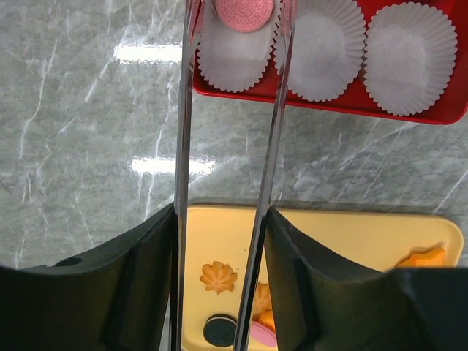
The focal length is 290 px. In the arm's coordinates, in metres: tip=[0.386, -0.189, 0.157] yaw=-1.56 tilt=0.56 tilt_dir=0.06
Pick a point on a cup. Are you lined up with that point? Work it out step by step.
Cup: at (234, 62)
Where the gripper would land: (233, 149)
Error right in the image ≈ 0.001 m
Error up in the image ≈ 0.081 m
Image right, in the arm's axes = (cos(yaw), sin(yaw)) = (cos(-1.56), sin(-1.56)) = (0.011, -1.000)
Image up, in the arm's axes = (-sin(yaw), cos(yaw)) = (1.000, 0.011)
Move = error right · image right + error up · image up = 0.001 · (0.011, -1.000) + 0.081 · (1.000, 0.011) = (0.081, 0.000) m
New position = tip + move = (0.386, -0.189) + (0.081, 0.000) = (0.467, -0.189) m
Distance to move = √(0.081² + 0.000²) = 0.081 m
Lined up (within 0.02 m)? 0.081 ≥ 0.02, so no
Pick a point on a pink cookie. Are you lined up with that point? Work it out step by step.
Pink cookie: at (243, 11)
Where the gripper would land: (233, 149)
Error right in the image ≈ 0.008 m
Error up in the image ≈ 0.118 m
Image right, in the arm's axes = (cos(yaw), sin(yaw)) = (cos(-1.56), sin(-1.56)) = (0.011, -1.000)
Image up, in the arm's axes = (-sin(yaw), cos(yaw)) = (1.000, 0.011)
Move = error right · image right + error up · image up = 0.008 · (0.011, -1.000) + 0.118 · (1.000, 0.011) = (0.118, -0.007) m
New position = tip + move = (0.386, -0.189) + (0.118, -0.007) = (0.504, -0.196) m
Distance to move = √(0.118² + (-0.007)²) = 0.118 m
Lined up (within 0.02 m)? 0.118 ≥ 0.02, so no
